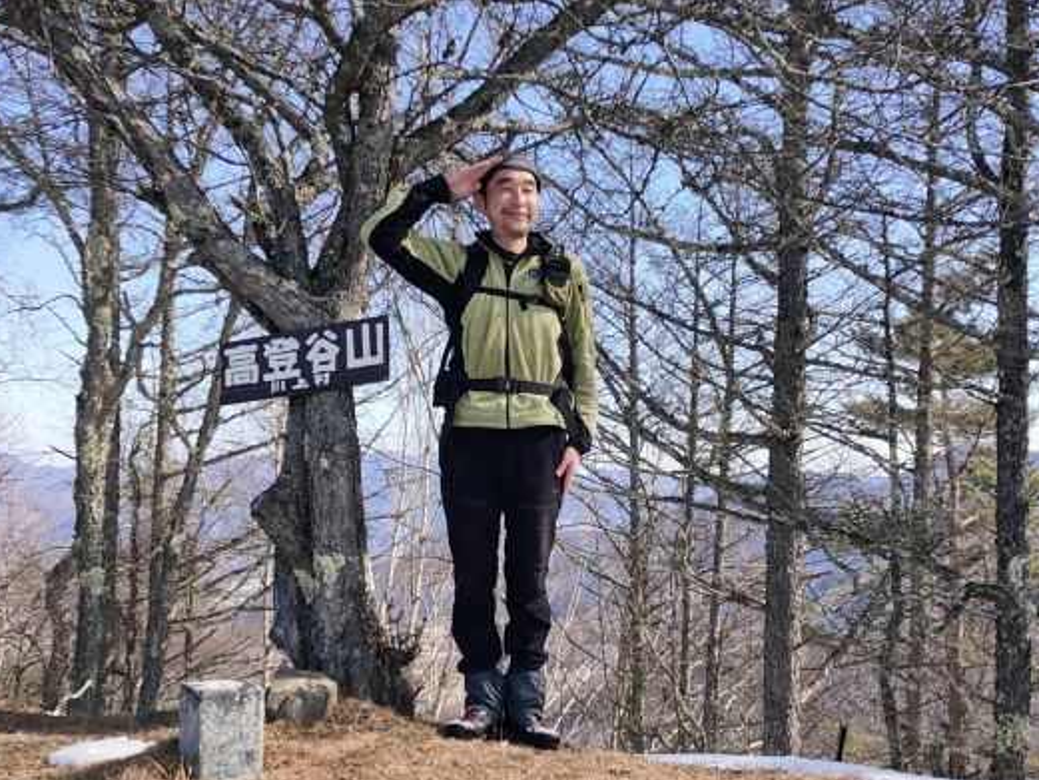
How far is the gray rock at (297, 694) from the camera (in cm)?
399.4
